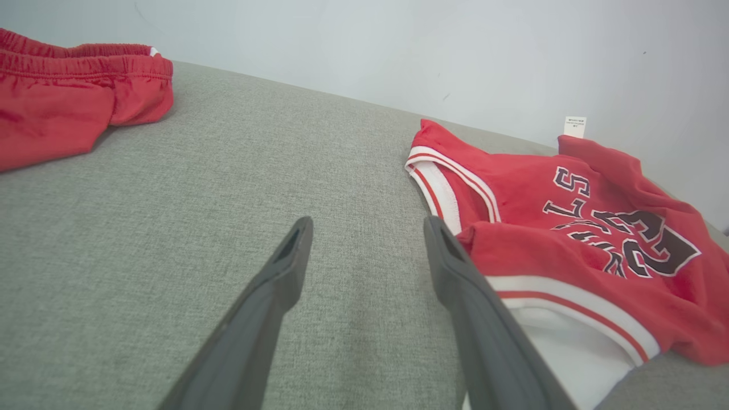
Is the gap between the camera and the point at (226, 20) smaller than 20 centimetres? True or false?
false

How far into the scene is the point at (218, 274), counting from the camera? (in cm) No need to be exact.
The distance between the lens and the point at (218, 274) is 15 centimetres.

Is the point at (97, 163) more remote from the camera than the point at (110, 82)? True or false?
false

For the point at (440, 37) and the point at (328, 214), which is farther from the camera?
Comparing the point at (440, 37) with the point at (328, 214), the object at greater depth is the point at (440, 37).

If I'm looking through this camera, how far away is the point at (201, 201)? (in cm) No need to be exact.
From the lens, the point at (201, 201) is about 18 centimetres away.

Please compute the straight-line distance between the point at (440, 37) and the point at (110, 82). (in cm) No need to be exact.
Going straight from the point at (440, 37) to the point at (110, 82) covers 52 centimetres.

